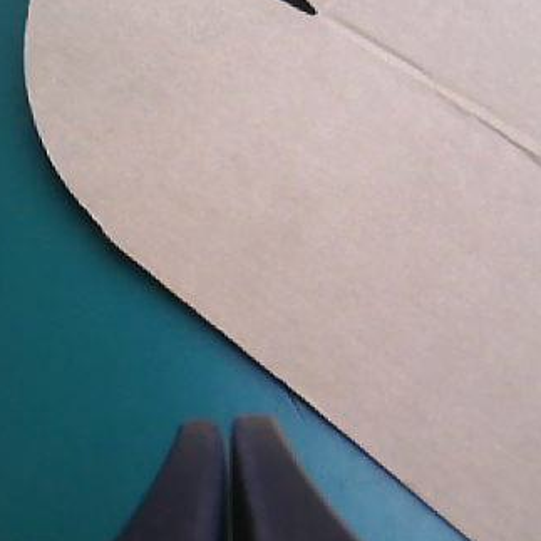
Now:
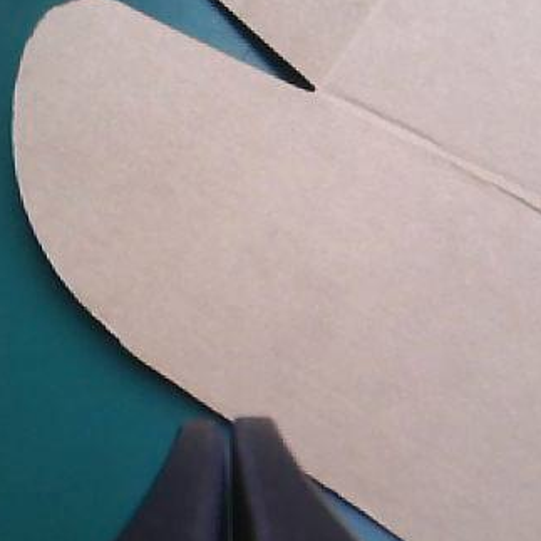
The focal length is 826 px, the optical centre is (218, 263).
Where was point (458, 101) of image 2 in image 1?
[452, 34]
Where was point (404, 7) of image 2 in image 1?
out of view
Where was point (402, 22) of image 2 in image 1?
out of view
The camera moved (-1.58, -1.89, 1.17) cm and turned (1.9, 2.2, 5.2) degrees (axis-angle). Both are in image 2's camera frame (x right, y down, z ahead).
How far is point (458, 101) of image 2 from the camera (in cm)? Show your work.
Same point in image 1: (452, 34)
Lens distortion: small
With the camera's turn undone = (452, 34) rotated by (-1.9, -2.2, -5.2) degrees = (396, 47)
Disparity in x = 396 − 458 = -62 px
Pixels from centre = 396 − 218 = 178 px
Depth = (focal length × move right − pixels from centre × move ahead) / disparity = (826 × (-1.58) − 178 × 1.17) / (-62) = (-1305.08 − 208.26) / (-62) = -1513.34 / (-62) = 24.4 cm
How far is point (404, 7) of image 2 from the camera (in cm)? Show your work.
Same point in image 1: out of view, so can't triangulate
Depth ≈ 26.3 cm
